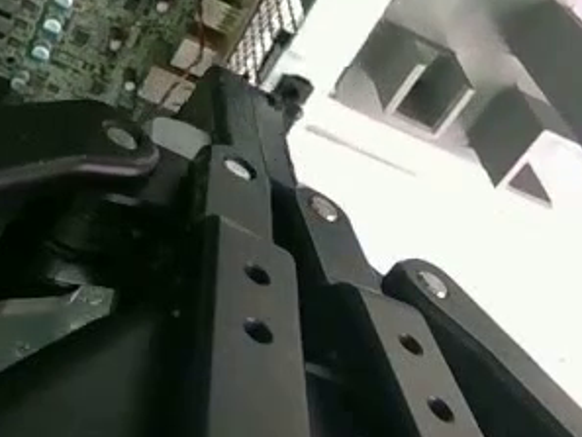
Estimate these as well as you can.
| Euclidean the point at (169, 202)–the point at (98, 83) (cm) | 26 |
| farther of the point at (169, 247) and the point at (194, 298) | point at (169, 247) |
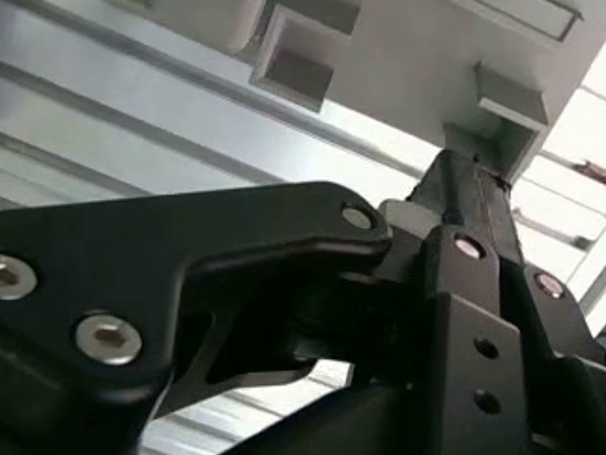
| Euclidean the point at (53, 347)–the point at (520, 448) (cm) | 5 |
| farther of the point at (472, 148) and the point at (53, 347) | point at (472, 148) |
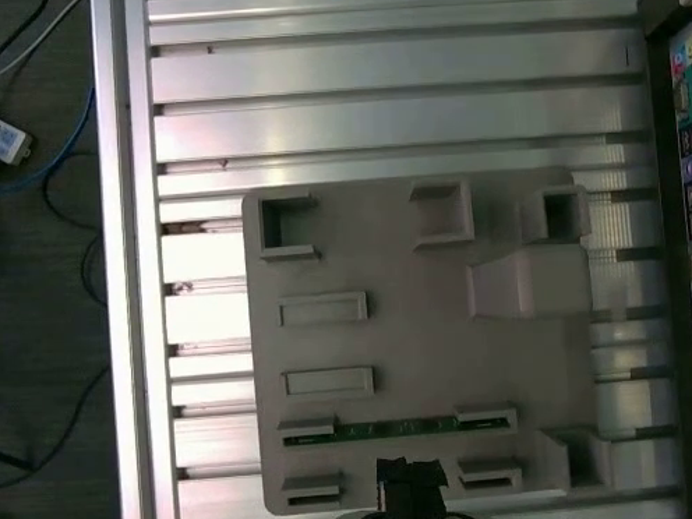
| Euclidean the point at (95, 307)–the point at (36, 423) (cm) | 28 |
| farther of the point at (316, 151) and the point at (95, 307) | point at (95, 307) |
